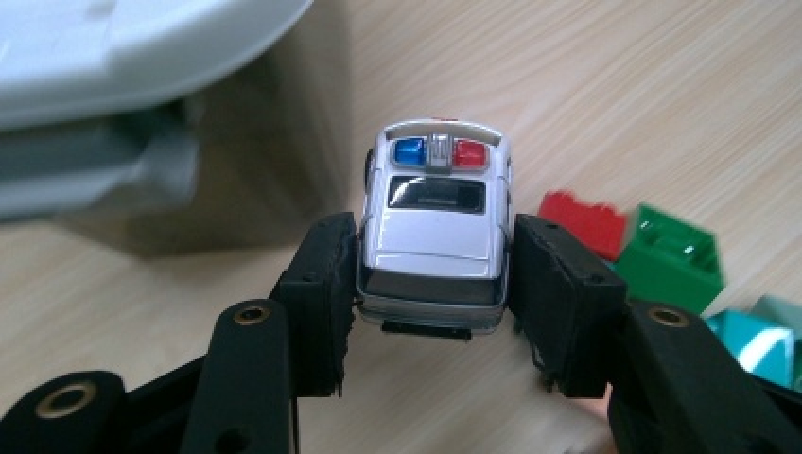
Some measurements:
**Grasp planning: width of the small white toy police car near (435, 231) in cm? No need to be exact.**
about 3 cm

**Which of these is closer to the viewer: the green brick near (666, 265) or the small white toy police car near (435, 231)?**
the small white toy police car

**What size is the small white toy police car near (435, 231) along its longest edge in cm? No need to be exact.**
about 5 cm

